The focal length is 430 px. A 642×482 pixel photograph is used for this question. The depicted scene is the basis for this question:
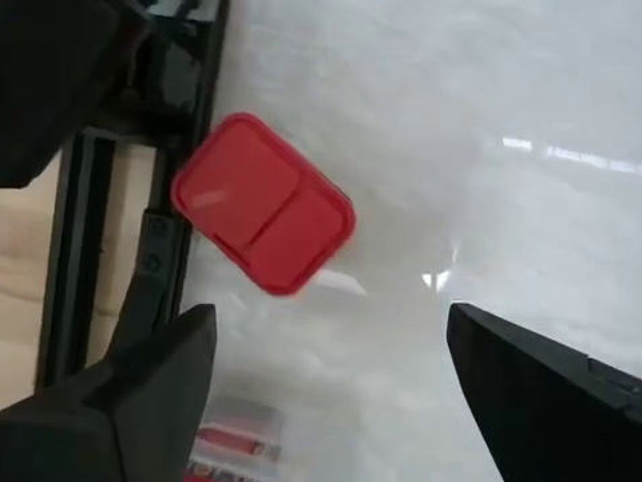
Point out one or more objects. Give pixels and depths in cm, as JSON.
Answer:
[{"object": "black frame rail", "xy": [76, 255], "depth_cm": 24.3}]

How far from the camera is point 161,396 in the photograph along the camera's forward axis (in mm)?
72

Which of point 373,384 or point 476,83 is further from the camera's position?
point 373,384

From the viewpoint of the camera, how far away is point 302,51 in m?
0.238

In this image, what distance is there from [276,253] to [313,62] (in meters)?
0.126

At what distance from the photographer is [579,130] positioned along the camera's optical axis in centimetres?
23.6

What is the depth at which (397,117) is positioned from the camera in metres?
0.240

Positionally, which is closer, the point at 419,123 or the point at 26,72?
the point at 26,72

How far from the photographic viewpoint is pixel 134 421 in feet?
0.205

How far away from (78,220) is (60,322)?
0.205 feet

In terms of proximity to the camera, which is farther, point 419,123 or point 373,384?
point 373,384

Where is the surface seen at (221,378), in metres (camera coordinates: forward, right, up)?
(0.269, -0.063, -0.086)

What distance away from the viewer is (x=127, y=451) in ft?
0.200

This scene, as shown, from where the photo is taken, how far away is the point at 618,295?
0.248 m

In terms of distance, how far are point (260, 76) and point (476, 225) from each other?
14.6 centimetres

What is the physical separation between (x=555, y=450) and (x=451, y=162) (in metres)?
0.190

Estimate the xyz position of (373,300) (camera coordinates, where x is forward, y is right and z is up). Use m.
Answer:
(0.256, 0.031, -0.035)

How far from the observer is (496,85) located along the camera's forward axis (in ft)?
0.772
